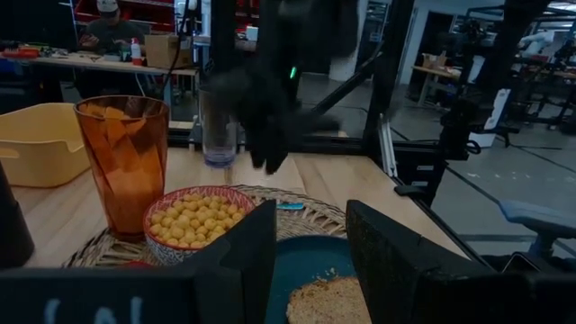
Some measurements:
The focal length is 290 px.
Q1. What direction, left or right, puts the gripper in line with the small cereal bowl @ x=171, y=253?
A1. Pretty sure it's left.

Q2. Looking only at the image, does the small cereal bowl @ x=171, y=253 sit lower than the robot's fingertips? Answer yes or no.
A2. Yes.

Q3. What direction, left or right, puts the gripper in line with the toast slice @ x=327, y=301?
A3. Pretty sure it's right.

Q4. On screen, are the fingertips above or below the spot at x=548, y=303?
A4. In the photo, the fingertips are above the spot at x=548, y=303.

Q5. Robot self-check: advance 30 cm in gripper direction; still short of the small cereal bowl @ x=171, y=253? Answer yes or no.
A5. no

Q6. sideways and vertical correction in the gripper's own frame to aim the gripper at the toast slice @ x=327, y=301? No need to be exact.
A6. It's 2 cm right and 16 cm down.

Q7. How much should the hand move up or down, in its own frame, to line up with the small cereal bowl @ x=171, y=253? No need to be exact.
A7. Shift 11 cm down.

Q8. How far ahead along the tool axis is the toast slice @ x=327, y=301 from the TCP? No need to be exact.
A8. The toast slice @ x=327, y=301 is 12 cm ahead.

